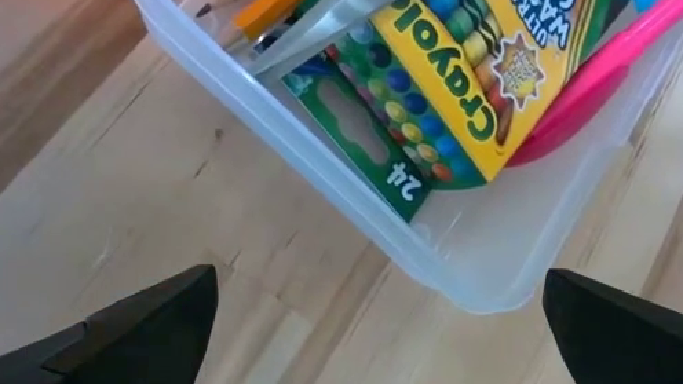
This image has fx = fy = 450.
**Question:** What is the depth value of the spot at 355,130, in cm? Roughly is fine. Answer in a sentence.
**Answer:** From the lens, the spot at 355,130 is about 14 cm away.

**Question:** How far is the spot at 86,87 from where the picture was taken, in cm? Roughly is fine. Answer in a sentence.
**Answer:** Along the camera's viewing axis, the spot at 86,87 is 12 cm out.

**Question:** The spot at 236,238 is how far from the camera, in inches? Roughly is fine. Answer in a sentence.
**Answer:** From the viewpoint of this photo, the spot at 236,238 is 5 in away.

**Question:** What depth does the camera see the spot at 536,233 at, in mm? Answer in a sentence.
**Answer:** In camera coordinates, the spot at 536,233 has a depth of 139 mm.

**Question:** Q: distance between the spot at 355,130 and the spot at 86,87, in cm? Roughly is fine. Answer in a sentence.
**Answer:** Measured in 3D, the distance from the spot at 355,130 to the spot at 86,87 is 7 cm.

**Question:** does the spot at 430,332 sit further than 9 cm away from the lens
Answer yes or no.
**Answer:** Yes.

